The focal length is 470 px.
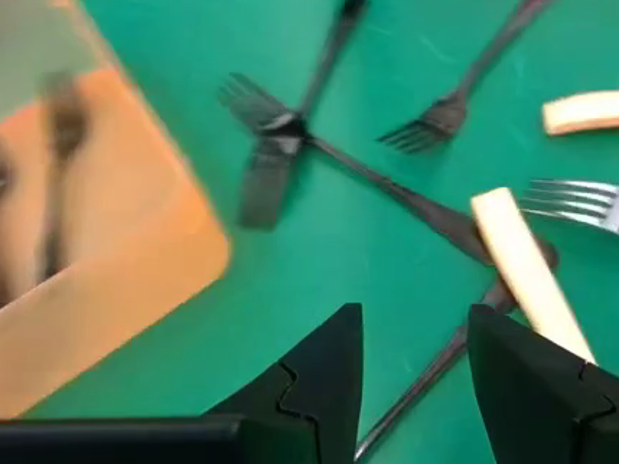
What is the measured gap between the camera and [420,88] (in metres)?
0.286

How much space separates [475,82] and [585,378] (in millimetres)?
248

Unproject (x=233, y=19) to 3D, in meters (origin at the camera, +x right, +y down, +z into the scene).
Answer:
(-0.058, -0.166, 0.378)

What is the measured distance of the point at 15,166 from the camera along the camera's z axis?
34.2 centimetres

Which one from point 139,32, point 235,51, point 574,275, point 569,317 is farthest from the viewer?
point 139,32

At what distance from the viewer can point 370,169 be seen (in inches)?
10.24

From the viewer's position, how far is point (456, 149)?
25.4 cm

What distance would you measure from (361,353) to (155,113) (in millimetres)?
292

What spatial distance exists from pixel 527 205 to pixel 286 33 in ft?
0.733

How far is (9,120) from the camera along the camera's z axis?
36.7 cm

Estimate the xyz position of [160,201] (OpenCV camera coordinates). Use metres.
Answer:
(-0.087, -0.018, 0.291)

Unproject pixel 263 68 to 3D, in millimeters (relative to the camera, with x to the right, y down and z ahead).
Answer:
(-31, -114, 336)

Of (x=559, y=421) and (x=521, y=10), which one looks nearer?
(x=559, y=421)

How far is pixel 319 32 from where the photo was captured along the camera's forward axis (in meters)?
0.342

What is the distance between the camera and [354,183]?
260 mm

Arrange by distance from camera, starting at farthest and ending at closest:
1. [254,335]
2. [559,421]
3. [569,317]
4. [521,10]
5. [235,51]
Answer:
[235,51], [521,10], [254,335], [569,317], [559,421]

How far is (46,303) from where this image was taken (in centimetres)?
19.1

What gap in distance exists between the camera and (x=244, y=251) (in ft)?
0.838

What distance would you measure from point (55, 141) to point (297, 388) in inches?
12.87

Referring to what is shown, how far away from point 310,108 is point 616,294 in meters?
0.204

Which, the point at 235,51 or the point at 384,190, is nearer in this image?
the point at 384,190

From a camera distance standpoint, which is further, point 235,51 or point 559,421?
point 235,51

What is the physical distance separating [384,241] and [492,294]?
0.197 ft
